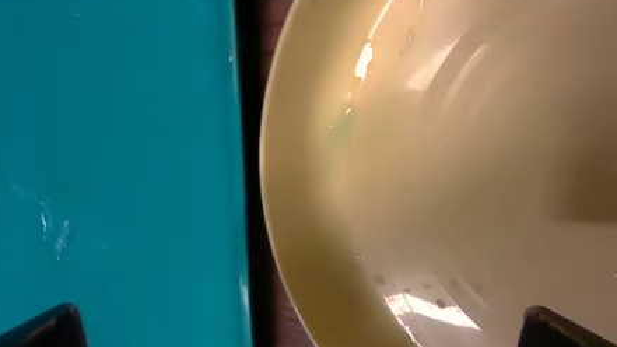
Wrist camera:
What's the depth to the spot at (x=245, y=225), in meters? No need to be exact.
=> 0.16 meters
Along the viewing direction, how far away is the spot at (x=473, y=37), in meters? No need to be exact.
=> 0.11 meters
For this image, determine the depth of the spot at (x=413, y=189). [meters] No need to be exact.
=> 0.13 meters
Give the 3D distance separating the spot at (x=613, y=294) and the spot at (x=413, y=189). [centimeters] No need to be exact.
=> 6 centimeters
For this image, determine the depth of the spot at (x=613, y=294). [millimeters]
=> 120 millimeters
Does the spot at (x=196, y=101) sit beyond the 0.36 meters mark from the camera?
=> no
